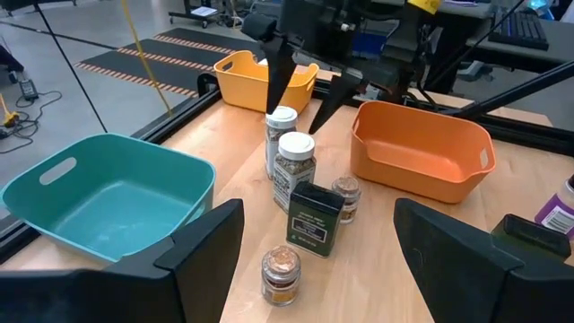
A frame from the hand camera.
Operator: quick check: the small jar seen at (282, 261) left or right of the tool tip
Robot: Left
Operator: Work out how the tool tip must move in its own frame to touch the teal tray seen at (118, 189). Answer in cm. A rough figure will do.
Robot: 26 cm left; 12 cm down; 28 cm forward
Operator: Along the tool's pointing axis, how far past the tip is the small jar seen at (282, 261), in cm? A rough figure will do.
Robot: 14 cm
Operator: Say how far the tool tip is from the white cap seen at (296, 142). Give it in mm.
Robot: 268 mm
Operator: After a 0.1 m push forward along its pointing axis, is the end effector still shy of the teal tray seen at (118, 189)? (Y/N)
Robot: Y
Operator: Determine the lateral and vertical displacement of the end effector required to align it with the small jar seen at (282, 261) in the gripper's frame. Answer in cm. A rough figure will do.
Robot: 2 cm left; 13 cm down
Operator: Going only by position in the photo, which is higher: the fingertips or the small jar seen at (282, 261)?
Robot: The fingertips
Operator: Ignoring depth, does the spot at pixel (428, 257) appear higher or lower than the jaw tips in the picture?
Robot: Lower
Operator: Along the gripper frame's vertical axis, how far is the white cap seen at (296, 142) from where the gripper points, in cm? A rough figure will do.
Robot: 5 cm down
